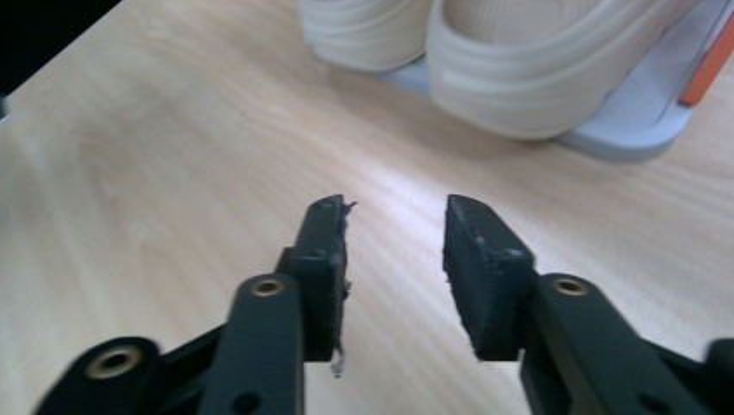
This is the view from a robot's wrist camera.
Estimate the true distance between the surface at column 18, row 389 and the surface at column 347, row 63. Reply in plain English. I'd say 27.9 cm.
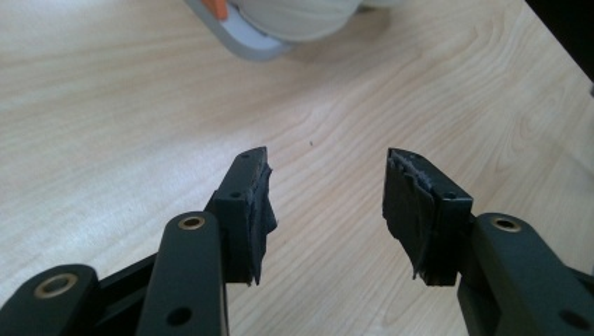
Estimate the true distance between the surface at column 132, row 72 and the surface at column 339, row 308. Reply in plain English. I'd say 17.3 cm.
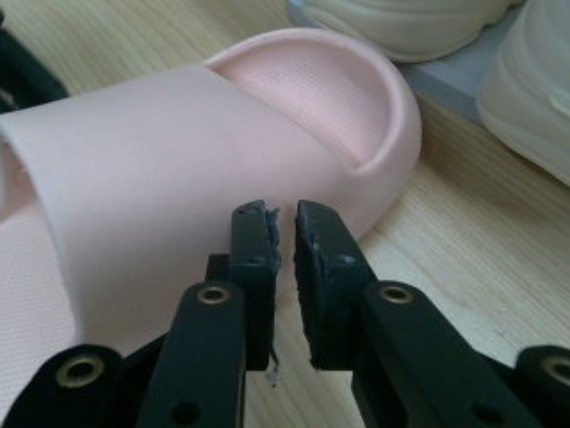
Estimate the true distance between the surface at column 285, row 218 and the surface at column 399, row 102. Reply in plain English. I'd say 6.3 cm.
